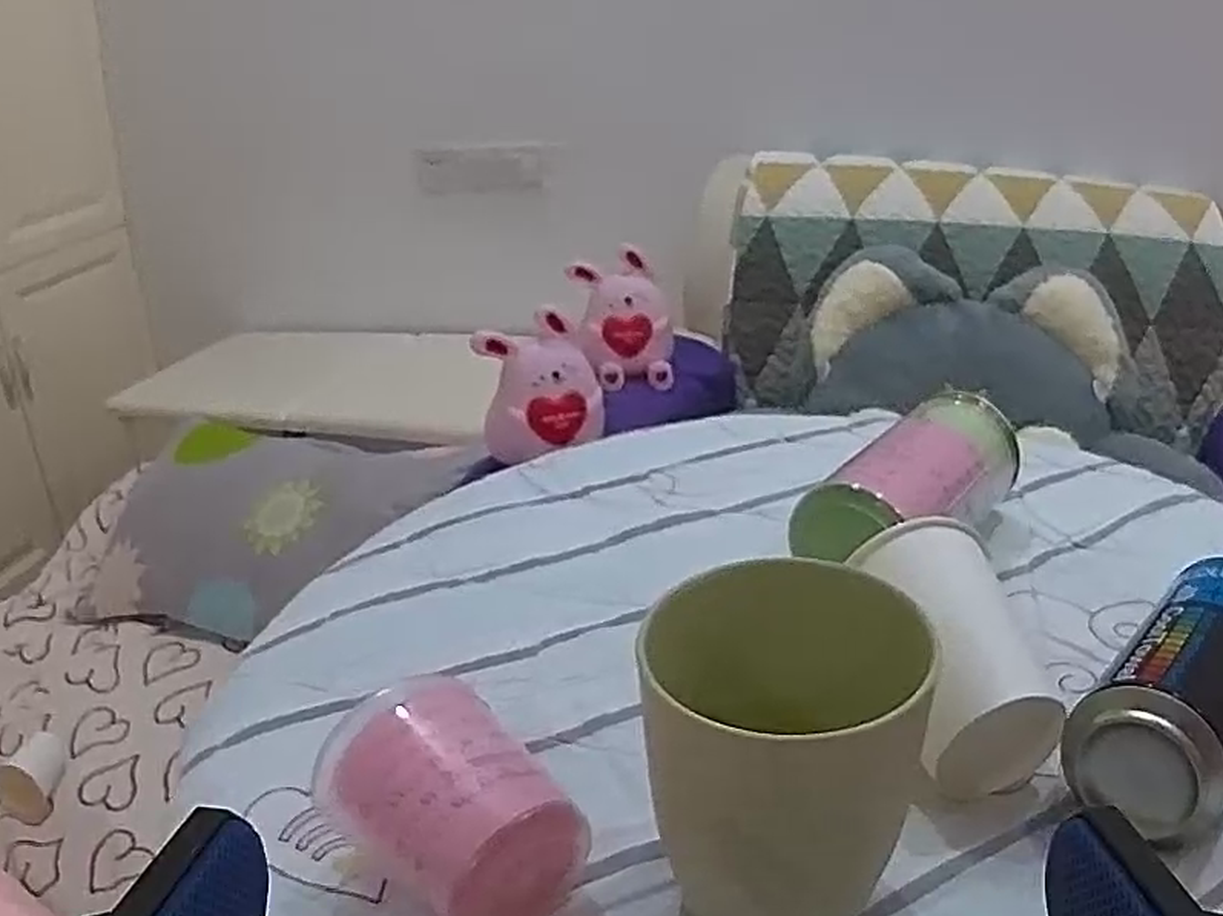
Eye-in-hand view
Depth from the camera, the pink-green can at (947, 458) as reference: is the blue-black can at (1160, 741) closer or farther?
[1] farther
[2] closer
[2]
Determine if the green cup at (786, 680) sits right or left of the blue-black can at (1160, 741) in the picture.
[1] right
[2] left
[2]
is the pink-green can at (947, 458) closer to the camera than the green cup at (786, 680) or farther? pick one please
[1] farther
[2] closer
[1]
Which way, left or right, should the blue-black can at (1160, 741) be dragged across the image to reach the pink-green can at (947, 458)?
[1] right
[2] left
[2]
